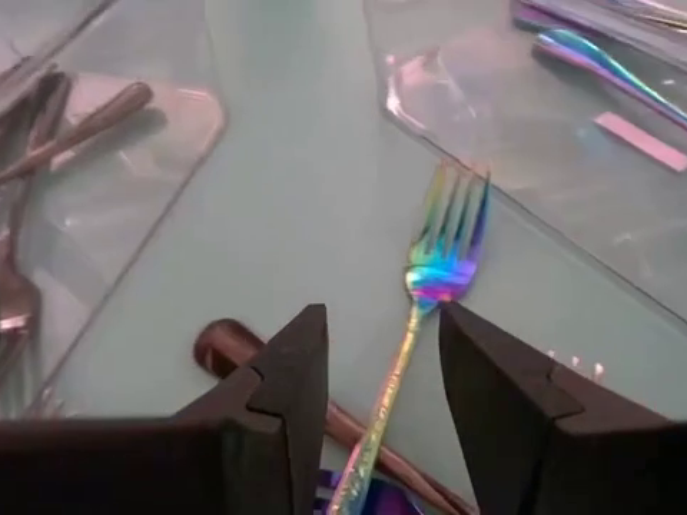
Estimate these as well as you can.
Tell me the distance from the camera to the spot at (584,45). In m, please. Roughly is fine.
0.22 m

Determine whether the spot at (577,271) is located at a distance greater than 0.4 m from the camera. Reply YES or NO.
NO

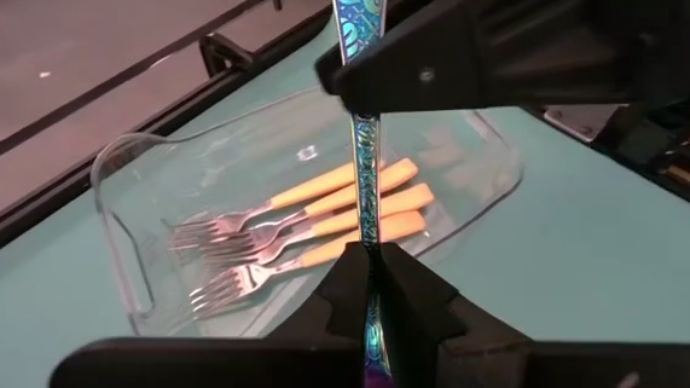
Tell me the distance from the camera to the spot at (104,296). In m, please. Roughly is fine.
0.31 m

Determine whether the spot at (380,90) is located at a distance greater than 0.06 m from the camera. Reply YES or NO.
YES

